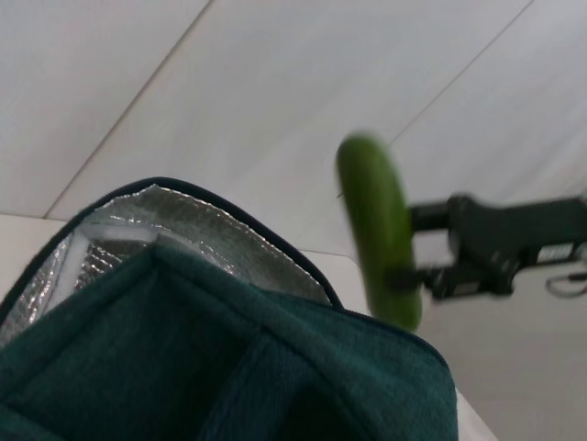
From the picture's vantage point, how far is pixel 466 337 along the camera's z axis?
5.292 ft

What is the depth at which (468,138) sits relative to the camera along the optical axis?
81.5 cm

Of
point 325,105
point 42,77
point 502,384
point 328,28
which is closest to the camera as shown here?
point 42,77

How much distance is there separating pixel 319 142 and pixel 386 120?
94 millimetres

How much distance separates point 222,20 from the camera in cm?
39.9

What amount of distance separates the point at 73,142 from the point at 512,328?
4.688 feet

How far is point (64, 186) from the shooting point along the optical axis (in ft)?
1.458

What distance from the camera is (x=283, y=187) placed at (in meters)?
0.632

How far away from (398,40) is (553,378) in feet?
4.113

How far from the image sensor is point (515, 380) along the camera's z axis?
152.2cm

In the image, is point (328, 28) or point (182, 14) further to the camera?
point (328, 28)

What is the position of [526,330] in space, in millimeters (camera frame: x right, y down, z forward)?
(652, 292, 1537)

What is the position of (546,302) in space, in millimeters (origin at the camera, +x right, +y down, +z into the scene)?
(702, 216, 1532)

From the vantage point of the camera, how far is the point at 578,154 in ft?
4.097

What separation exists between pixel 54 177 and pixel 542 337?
4.664 ft

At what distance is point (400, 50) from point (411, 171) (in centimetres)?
27.2

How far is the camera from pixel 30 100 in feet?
1.201

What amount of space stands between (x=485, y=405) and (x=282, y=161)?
1.232 m

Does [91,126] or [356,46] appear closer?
[91,126]

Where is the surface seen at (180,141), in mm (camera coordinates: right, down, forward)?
(-91, -70, 475)

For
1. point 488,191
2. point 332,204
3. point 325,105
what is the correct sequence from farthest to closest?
point 488,191
point 332,204
point 325,105

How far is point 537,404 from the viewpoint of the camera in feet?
4.869

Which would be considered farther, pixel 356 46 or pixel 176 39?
pixel 356 46
